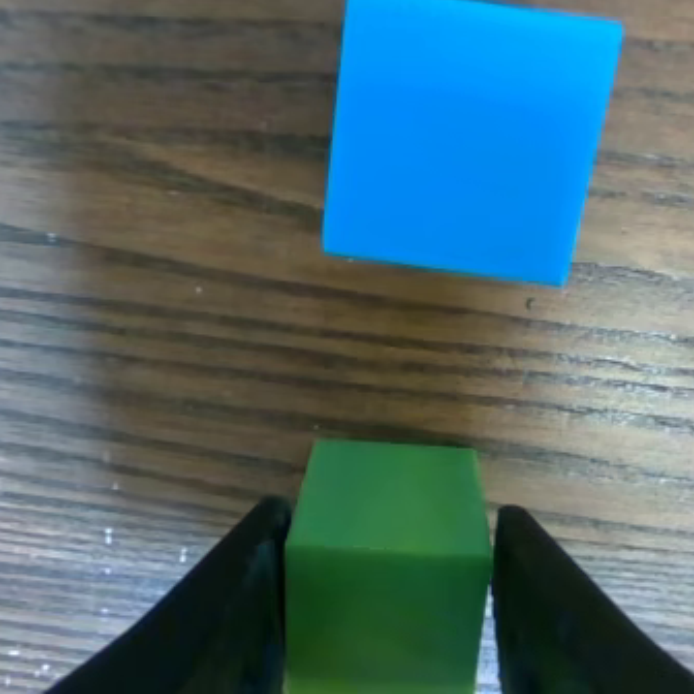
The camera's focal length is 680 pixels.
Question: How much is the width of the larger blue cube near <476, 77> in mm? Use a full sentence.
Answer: The larger blue cube near <476, 77> is roughly 27 mm across.

